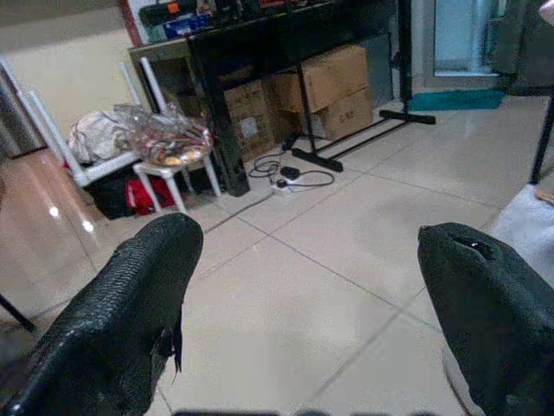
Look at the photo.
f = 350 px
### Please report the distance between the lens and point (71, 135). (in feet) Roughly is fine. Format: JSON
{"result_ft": 5}

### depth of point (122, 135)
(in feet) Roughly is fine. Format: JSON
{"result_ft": 5}

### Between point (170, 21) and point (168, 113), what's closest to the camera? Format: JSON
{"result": "point (168, 113)"}

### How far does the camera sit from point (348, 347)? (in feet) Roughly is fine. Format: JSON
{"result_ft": 3}

